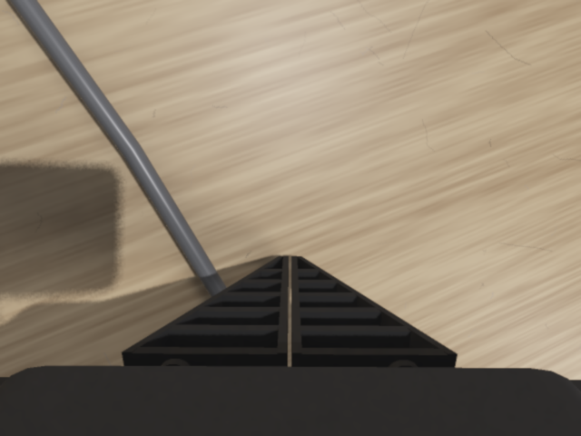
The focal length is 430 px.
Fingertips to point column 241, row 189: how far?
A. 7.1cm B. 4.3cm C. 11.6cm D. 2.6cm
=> D
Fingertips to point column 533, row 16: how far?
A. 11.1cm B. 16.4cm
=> A
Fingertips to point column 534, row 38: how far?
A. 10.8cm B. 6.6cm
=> A
